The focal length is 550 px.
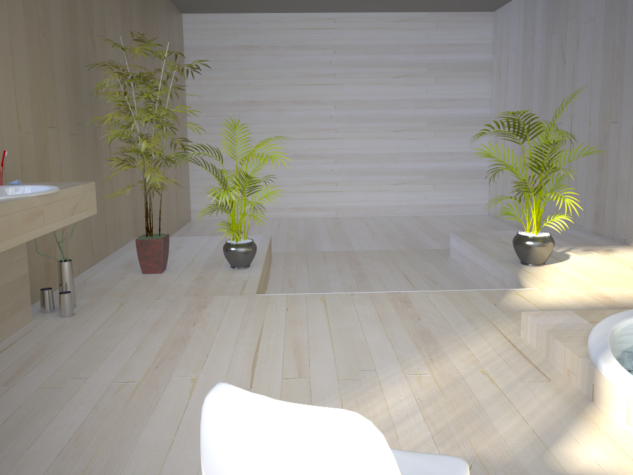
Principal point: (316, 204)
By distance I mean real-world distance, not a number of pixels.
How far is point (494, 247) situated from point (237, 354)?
3.00 meters

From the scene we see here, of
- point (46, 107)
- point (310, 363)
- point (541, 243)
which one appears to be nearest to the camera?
point (310, 363)

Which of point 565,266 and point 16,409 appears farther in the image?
point 565,266

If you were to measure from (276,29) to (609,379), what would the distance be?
701 centimetres

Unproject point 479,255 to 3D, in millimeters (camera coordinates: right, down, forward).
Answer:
(1403, 440, 4714)

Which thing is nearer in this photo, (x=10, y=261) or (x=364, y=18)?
(x=10, y=261)

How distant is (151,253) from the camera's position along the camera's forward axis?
402cm

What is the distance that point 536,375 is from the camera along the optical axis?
230cm

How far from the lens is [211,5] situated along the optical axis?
24.5 feet

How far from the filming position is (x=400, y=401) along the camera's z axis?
82.6 inches

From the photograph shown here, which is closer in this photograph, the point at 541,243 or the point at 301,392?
the point at 301,392

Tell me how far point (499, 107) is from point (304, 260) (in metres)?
4.12

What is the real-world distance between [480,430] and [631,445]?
18.6 inches

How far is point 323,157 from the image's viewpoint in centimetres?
827

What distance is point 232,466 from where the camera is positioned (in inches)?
31.0

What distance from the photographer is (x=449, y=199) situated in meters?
8.42

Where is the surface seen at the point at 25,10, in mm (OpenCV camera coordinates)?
(-1768, -1175, 3320)

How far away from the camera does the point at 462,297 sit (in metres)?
3.38

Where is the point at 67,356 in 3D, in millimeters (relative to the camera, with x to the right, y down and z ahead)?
(-1167, 710, 2560)

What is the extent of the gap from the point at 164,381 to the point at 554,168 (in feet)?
9.69

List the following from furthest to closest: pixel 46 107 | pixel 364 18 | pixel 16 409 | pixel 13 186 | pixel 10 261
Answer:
1. pixel 364 18
2. pixel 46 107
3. pixel 10 261
4. pixel 13 186
5. pixel 16 409

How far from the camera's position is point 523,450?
1.76m

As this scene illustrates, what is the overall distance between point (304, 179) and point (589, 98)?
4118 millimetres
